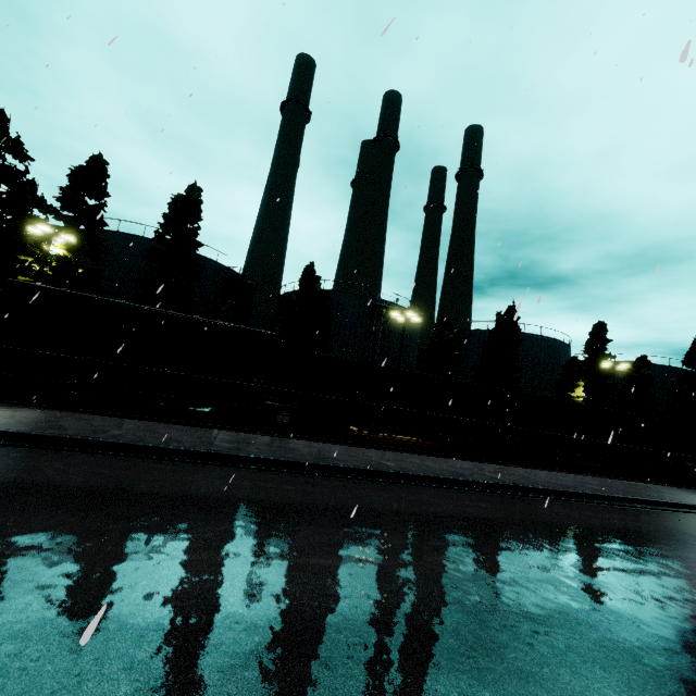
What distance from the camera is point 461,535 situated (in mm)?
6855

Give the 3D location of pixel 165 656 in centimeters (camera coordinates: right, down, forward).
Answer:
(-145, 245, 276)

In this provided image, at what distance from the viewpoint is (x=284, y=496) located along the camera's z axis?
7.62 meters

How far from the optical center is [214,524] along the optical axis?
550cm

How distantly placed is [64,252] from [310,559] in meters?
26.8

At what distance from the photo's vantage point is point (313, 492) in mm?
8352

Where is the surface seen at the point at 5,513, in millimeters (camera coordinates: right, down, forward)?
(-4676, 2267, 4758)

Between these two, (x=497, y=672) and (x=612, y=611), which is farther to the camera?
(x=612, y=611)

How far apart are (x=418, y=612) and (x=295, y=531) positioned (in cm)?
246

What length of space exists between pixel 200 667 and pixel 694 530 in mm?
14910

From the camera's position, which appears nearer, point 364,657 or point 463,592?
point 364,657

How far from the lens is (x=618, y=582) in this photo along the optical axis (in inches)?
226

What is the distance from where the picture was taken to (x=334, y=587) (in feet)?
13.7

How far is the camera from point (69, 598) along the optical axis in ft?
10.7

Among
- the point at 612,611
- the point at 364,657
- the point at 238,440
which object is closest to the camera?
the point at 364,657

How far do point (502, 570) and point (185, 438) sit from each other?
386 inches

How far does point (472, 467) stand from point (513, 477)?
6.23 feet

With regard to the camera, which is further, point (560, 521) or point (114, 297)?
point (114, 297)

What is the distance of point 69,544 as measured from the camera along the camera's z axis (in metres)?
4.22

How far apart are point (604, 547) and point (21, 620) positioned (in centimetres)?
972

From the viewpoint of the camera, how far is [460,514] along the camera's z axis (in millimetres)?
8375

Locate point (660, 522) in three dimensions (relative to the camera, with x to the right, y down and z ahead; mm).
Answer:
(10143, 5662, 11289)

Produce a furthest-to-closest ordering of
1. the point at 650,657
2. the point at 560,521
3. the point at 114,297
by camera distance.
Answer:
1. the point at 114,297
2. the point at 560,521
3. the point at 650,657
